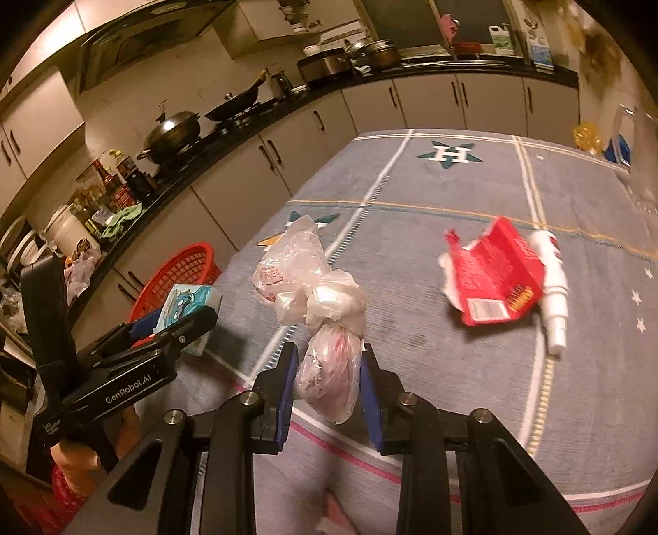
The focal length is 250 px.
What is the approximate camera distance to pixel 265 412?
7.5cm

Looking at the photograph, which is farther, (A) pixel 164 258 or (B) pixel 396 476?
(A) pixel 164 258

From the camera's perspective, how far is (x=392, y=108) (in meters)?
1.18

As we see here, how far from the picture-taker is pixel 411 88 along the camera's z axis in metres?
1.01

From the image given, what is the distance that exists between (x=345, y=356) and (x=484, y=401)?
0.10 meters

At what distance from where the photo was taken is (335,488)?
11.9cm

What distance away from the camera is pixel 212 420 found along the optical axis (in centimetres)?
7.1

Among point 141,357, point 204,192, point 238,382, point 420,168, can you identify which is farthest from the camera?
point 204,192

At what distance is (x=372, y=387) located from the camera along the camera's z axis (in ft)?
0.28

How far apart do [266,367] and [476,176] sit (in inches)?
12.88

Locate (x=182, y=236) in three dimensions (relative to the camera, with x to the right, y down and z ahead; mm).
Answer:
(-497, -169, 775)

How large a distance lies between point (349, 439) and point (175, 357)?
123mm

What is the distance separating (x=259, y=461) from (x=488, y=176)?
0.39 m

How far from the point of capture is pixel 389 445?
0.06 metres

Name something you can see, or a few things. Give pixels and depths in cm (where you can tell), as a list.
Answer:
- white bottle (553, 294)
- crumpled plastic bag (313, 296): 11.2 cm
- torn red carton (495, 277): 15.9 cm

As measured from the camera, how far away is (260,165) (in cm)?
96.8

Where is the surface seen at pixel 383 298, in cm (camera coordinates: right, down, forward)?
(4.8, 1.2, 20.0)

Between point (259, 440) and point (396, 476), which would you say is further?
point (396, 476)
